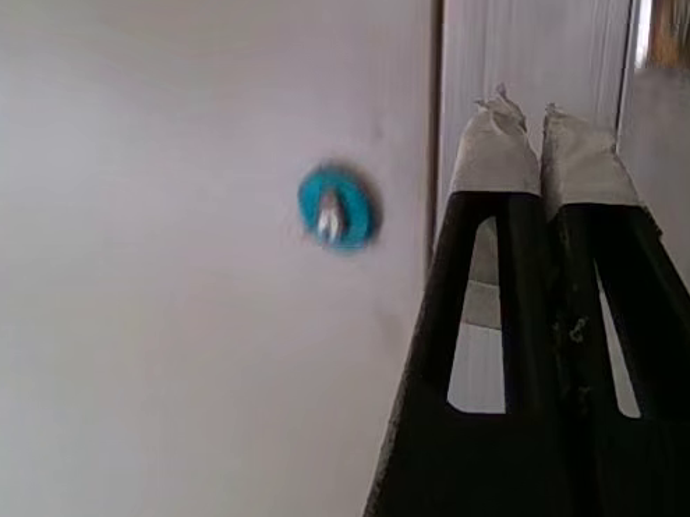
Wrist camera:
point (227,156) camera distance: 20.7 in
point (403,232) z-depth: 19.0 in
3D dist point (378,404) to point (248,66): 8.4 in
